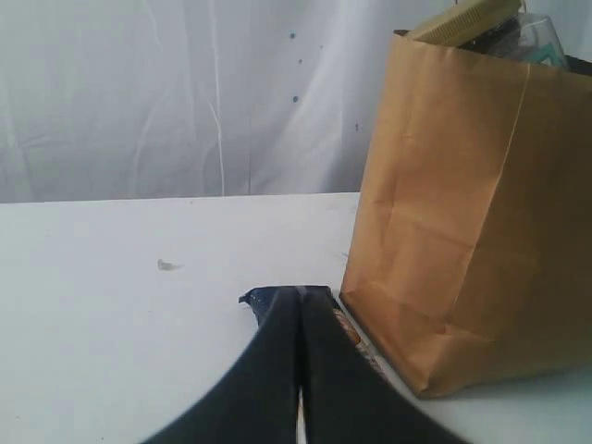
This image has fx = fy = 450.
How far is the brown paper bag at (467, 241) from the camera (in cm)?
34.1
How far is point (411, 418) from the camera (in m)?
0.07
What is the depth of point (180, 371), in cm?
38.5
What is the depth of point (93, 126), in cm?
73.2
